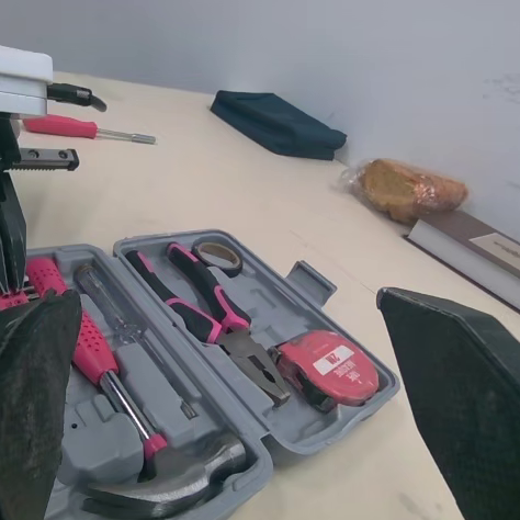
- With only leftward moves allowed in the camera's view, which of the tape measure at [319, 362] or the pink-handled screwdriver at [56, 128] should be moved to close the gap between them?
- the tape measure
- To get the tape measure at [319, 362] sliding away from the pink-handled screwdriver at [56, 128], which side of it do I hit, left or right, camera view?
- left
- Moving at the same steady speed straight from the camera, which could the gripper reach first, the tape measure at [319, 362] or the pink-handled screwdriver at [56, 128]?
- the tape measure
